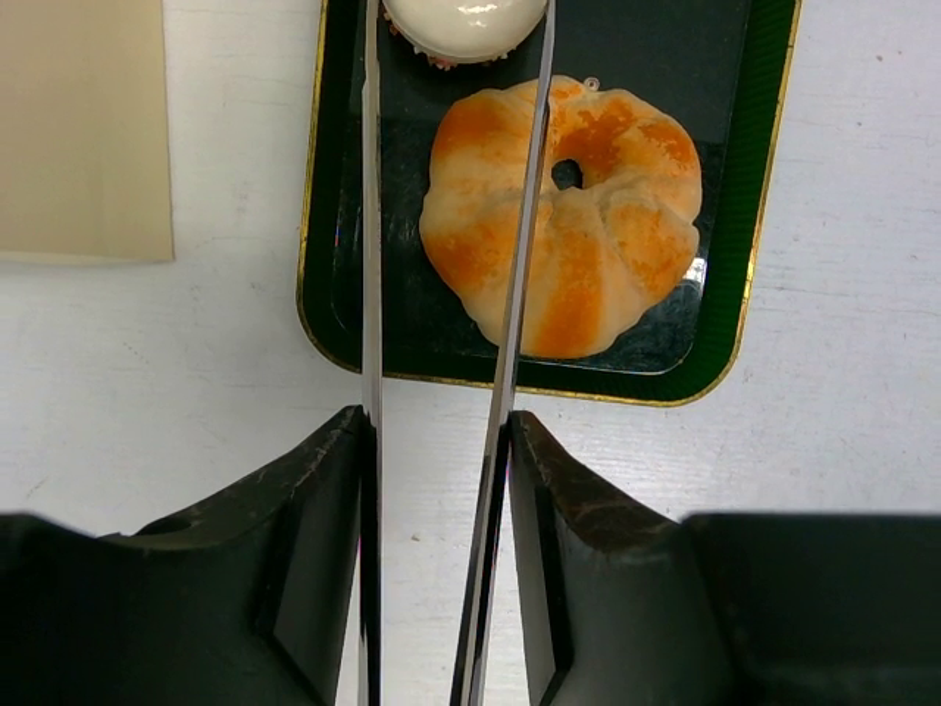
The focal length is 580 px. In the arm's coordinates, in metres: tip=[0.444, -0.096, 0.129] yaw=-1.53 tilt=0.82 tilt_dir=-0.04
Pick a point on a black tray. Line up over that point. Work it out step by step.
Black tray: at (706, 44)
Spot straight below the gripper: (430, 384)
Offset right in the picture ≈ 0.116 m
Offset up in the picture ≈ 0.142 m
Picture right, in the arm's axes = (cos(yaw), sin(yaw)) = (cos(-1.53), sin(-1.53)) = (0.041, -0.999)
Picture up, in the arm's axes = (-sin(yaw), cos(yaw)) = (0.999, 0.041)
Move = offset right · picture right + offset up · picture up = 0.116 · (0.041, -0.999) + 0.142 · (0.999, 0.041) = (0.147, -0.110) m
Target = tip + move = (0.444, -0.096) + (0.147, -0.110) = (0.591, -0.206) m
Distance to move = √(0.147² + (-0.110)²) = 0.184 m
Already lined up (within 0.02 m)? 0.184 ≥ 0.02, so no
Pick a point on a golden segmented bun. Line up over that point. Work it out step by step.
Golden segmented bun: at (588, 219)
Spot straight below the gripper: (430, 384)
Offset right in the picture ≈ 0.055 m
Offset up in the picture ≈ 0.062 m
Picture right, in the arm's axes = (cos(yaw), sin(yaw)) = (cos(-1.53), sin(-1.53)) = (0.041, -0.999)
Picture up, in the arm's axes = (-sin(yaw), cos(yaw)) = (0.999, 0.041)
Move = offset right · picture right + offset up · picture up = 0.055 · (0.041, -0.999) + 0.062 · (0.999, 0.041) = (0.064, -0.052) m
Target = tip + move = (0.444, -0.096) + (0.064, -0.052) = (0.508, -0.148) m
Distance to move = √(0.064² + (-0.052)²) = 0.082 m
Already lined up (within 0.02 m)? 0.082 ≥ 0.02, so no
